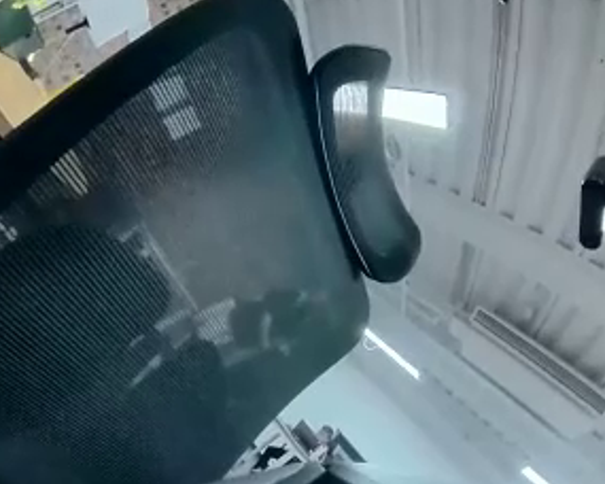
Subtracting the depth of the headrest near x=364, y=187 from that of the point at x=451, y=315 gives 211.6 centimeters.
The headrest near x=364, y=187 lies at a distance from the point at x=100, y=330 of about 35.5 centimeters.
The point at x=412, y=419 and the point at x=262, y=28 sit about 420.4 centimeters from each other.
From the viewpoint of this photo, the point at x=262, y=28 is 29.1 centimeters away.
The point at x=412, y=419 appears at a camera distance of 344.9 centimeters.
